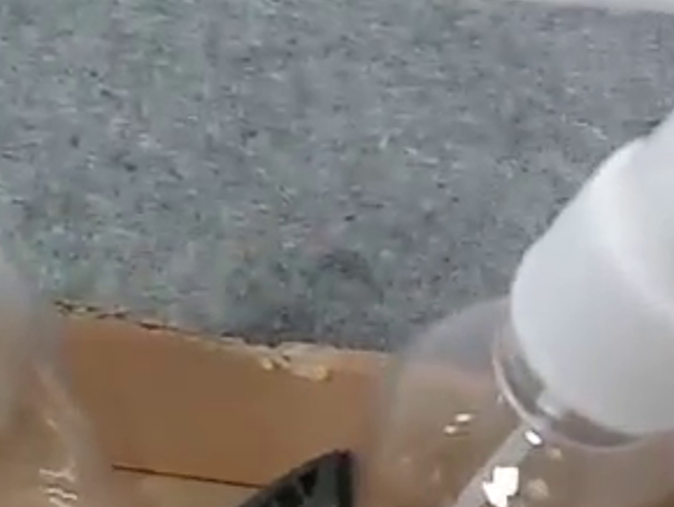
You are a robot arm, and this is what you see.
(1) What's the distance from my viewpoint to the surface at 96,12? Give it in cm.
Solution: 31.3
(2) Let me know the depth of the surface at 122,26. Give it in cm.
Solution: 31.0
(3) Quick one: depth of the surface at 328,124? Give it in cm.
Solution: 29.0
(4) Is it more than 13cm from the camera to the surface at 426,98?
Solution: Yes
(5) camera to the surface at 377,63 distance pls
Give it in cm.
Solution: 30.3
